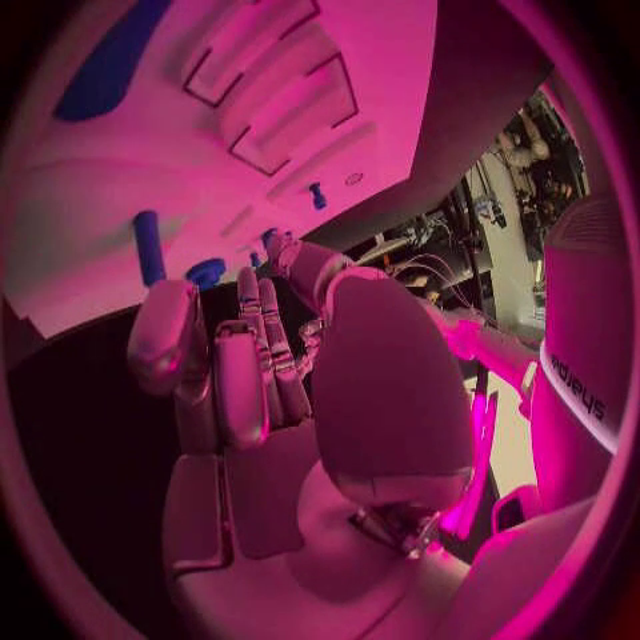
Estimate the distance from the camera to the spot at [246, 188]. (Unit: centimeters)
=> Approx. 13.1 centimetres
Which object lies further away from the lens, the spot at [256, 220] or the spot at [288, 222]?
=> The spot at [288, 222]
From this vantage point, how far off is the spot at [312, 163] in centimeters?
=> Approx. 13.3 centimetres
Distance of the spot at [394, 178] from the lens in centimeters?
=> Approx. 21.9 centimetres
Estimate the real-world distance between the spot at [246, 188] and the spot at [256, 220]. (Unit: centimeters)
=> Approx. 5.6 centimetres
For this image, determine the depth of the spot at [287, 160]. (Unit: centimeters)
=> Approx. 10.0 centimetres
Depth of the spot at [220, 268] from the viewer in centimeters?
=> Approx. 24.0 centimetres
